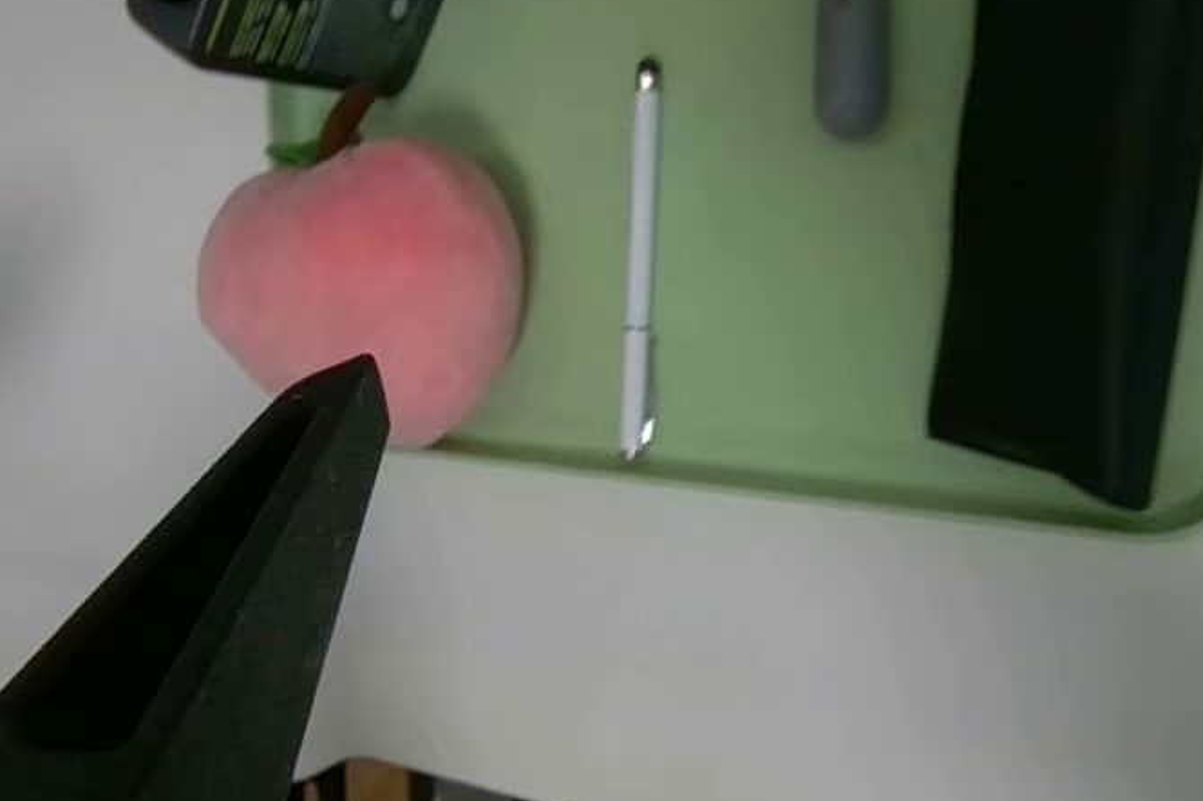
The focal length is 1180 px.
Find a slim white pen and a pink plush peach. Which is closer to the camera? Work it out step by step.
Slim white pen: pixel (637, 424), depth ≈ 42.4 cm
Pink plush peach: pixel (364, 243), depth ≈ 38.0 cm
Depths: 38.0 < 42.4
Closer to the camera: pink plush peach
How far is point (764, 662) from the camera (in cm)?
42.1
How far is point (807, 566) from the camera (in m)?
0.409
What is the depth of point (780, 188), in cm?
39.8
